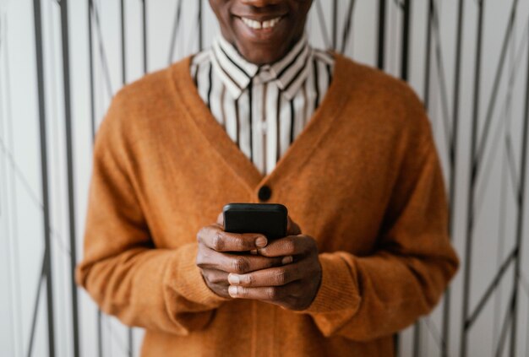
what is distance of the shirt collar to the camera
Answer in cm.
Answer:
Roughly 111.1 cm
